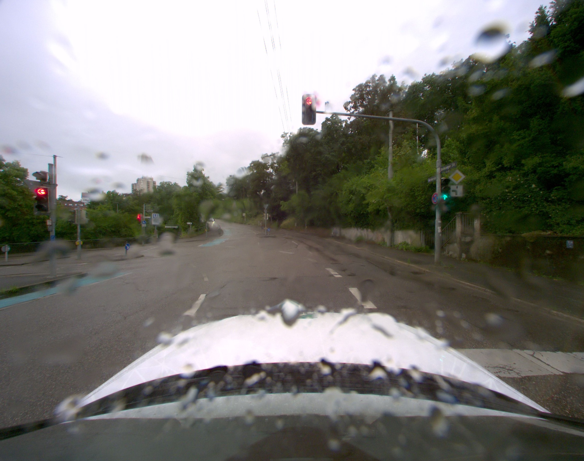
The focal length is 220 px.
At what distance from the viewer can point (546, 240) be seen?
20.5ft

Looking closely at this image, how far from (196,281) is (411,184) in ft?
37.4

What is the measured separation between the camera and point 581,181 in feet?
19.6

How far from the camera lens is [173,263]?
10.4m

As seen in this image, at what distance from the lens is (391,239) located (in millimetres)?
15149

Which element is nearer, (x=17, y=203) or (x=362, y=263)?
(x=362, y=263)

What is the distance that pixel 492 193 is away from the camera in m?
7.78

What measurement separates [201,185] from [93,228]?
16.1 metres

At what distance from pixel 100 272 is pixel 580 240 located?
15652 millimetres

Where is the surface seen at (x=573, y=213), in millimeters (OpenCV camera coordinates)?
(7430, -408, 5864)

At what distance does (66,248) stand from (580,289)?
33521mm

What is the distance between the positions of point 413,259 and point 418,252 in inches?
98.9

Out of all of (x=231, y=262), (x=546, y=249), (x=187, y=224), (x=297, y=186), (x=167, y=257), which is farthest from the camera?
(x=297, y=186)

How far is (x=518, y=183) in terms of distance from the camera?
23.1ft

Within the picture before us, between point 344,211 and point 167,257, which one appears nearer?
point 167,257

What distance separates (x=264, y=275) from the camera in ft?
23.7

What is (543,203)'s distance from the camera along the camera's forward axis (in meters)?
6.54

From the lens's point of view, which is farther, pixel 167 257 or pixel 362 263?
pixel 167 257

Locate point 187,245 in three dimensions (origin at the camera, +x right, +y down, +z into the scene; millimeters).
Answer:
(-10345, 1516, 20799)

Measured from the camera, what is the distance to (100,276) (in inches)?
324

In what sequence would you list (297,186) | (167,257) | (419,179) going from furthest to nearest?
(297,186) > (167,257) > (419,179)

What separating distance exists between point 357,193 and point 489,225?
11.0m

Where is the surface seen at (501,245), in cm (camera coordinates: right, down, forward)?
(714, 55, 758)
